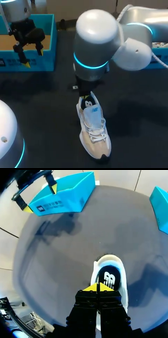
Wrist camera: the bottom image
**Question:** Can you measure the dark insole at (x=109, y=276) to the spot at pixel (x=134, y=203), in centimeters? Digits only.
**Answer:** 41.8

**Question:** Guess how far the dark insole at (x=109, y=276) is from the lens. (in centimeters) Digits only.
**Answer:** 16.9

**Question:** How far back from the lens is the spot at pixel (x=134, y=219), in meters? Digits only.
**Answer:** 0.252

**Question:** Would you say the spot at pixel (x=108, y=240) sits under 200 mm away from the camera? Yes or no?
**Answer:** no

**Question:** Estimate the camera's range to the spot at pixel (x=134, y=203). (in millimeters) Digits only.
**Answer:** 268

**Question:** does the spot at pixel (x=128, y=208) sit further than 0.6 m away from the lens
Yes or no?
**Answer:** no

